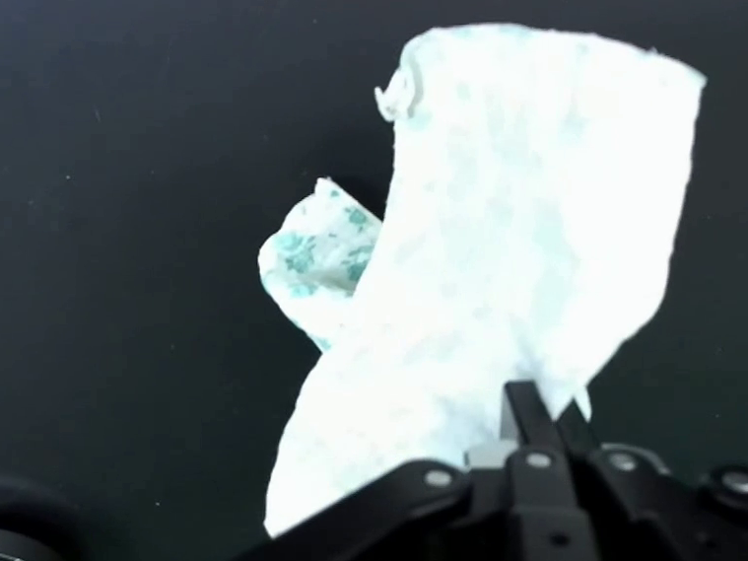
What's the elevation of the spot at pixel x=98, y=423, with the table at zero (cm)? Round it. 0
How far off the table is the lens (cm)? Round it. 30
